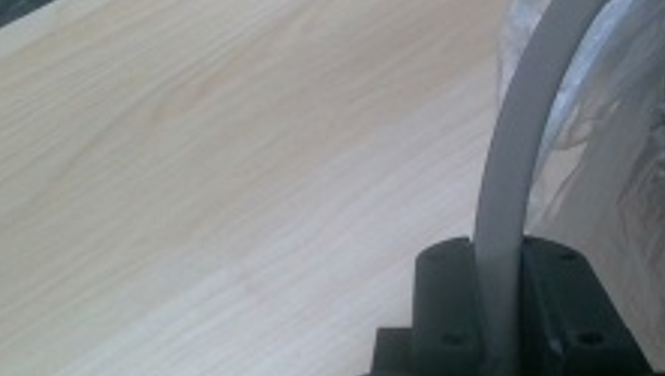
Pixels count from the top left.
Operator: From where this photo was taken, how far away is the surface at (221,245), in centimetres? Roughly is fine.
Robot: approx. 42 centimetres
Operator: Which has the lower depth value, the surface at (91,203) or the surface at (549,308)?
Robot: the surface at (549,308)
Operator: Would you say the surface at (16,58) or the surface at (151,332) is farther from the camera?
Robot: the surface at (16,58)
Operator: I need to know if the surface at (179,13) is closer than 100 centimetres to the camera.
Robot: yes
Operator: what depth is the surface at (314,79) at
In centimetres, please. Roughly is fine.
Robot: approx. 45 centimetres
